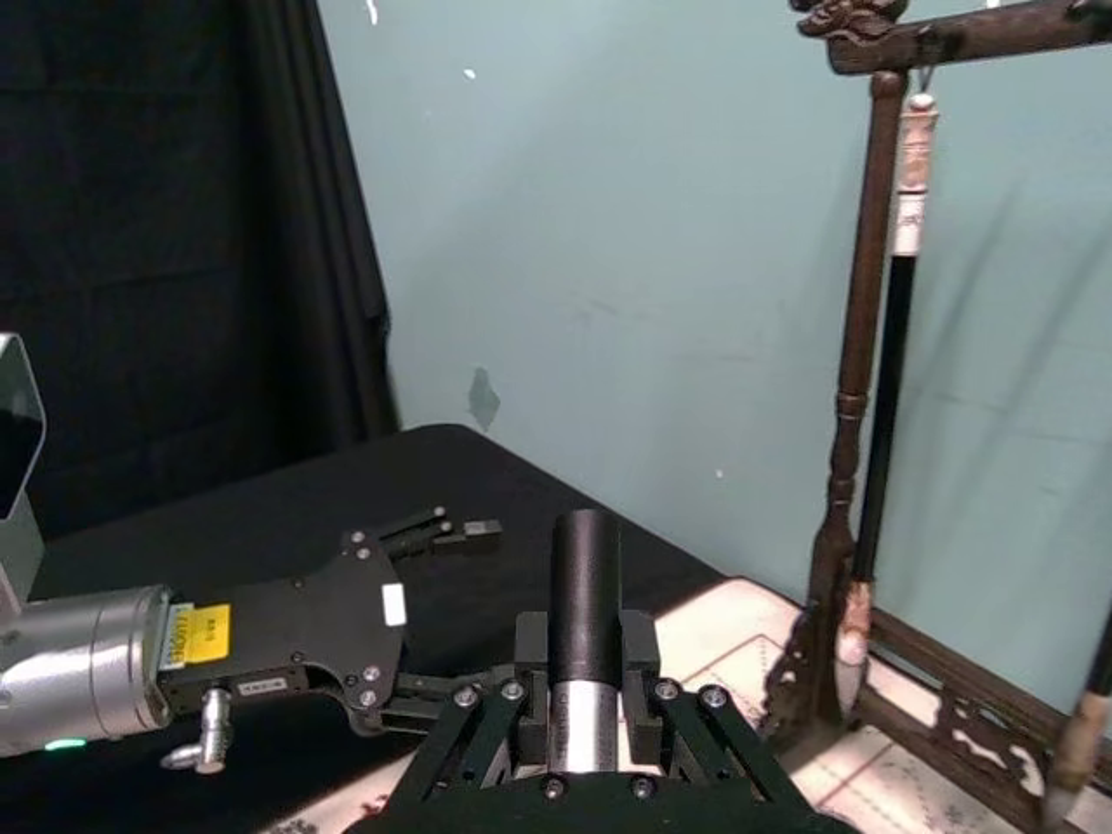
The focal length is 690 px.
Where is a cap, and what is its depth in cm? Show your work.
Position in the image: (586, 600)
Opposite edges: (585, 509), (585, 680)
Span in pixels = 680 - 509 = 171 px
Real span ~ 4.0 cm
Depth = focal length * real span / span in pixels = 690 * 4.0 / 171 = 16.1 cm
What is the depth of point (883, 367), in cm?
24.2
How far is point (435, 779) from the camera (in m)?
0.122
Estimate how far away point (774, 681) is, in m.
0.314
